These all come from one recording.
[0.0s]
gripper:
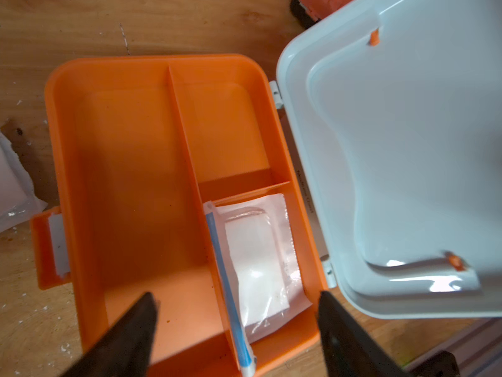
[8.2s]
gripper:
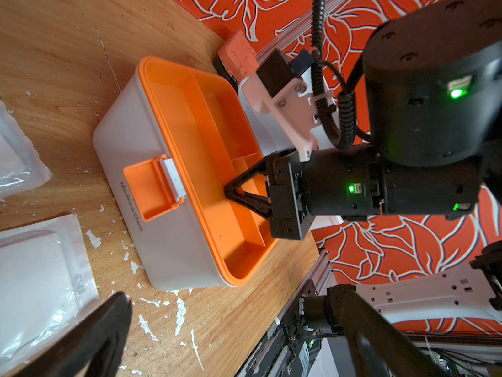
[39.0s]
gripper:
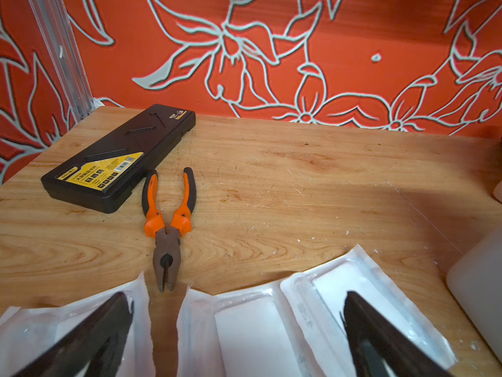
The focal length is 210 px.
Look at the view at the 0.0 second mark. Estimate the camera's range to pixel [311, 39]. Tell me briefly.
From where the picture was taken, pixel [311, 39] is about 17.6 centimeters away.
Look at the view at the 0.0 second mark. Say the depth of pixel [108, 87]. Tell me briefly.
The distance between the lens and pixel [108, 87] is 14.9 centimeters.
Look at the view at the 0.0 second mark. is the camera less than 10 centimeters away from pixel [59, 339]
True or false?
False.
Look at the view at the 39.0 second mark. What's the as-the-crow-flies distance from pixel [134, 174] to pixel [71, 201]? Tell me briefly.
The 3D distance between pixel [134, 174] and pixel [71, 201] comes to 7.3 centimeters.
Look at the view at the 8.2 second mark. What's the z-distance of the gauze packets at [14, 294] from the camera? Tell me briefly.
The camera is separated from the gauze packets at [14, 294] by 16.0 centimeters.
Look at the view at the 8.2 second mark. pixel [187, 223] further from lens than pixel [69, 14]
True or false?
False.
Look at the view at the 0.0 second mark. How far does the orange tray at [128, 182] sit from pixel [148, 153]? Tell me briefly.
The distance from pixel [148, 153] to the orange tray at [128, 182] is 2.5 centimeters.
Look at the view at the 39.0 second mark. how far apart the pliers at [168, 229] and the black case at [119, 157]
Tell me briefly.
The distance of the pliers at [168, 229] from the black case at [119, 157] is about 12.6 centimeters.
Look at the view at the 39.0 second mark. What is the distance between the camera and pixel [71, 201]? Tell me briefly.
The range from the camera to pixel [71, 201] is 23.1 centimeters.
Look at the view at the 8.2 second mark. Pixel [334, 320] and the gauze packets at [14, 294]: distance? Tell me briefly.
The segment joining pixel [334, 320] and the gauze packets at [14, 294] has a length of 50.3 centimeters.
